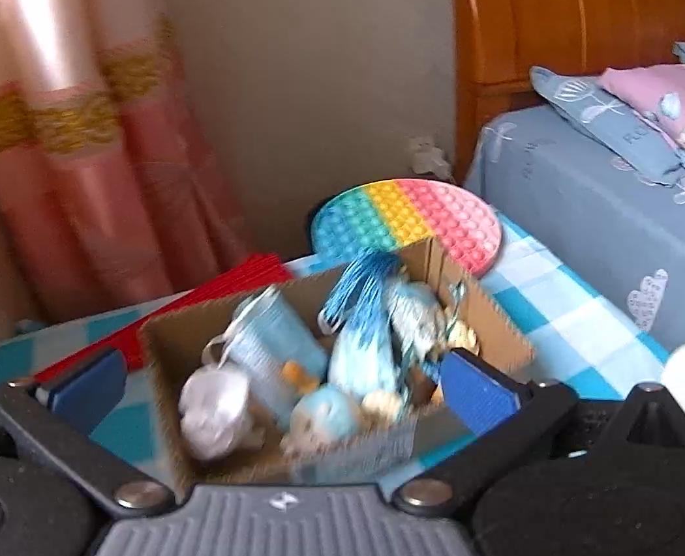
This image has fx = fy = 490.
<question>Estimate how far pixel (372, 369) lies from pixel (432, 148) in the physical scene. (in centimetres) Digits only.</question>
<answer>105.4</answer>
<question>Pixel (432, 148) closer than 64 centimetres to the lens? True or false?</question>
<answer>false</answer>
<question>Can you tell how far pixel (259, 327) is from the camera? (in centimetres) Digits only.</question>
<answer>30.5</answer>
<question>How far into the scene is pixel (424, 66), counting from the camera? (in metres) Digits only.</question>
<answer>1.138</answer>
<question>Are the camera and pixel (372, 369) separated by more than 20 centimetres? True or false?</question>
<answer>true</answer>
